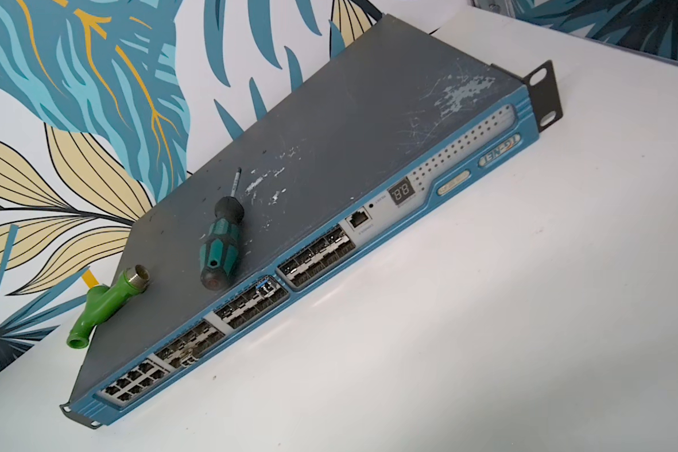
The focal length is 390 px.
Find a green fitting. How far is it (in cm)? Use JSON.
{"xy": [107, 300], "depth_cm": 40.0}
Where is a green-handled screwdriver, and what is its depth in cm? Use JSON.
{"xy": [221, 240], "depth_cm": 31.0}
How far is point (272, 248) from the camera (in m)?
0.308
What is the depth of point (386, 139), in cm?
30.4
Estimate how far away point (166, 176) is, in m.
0.557
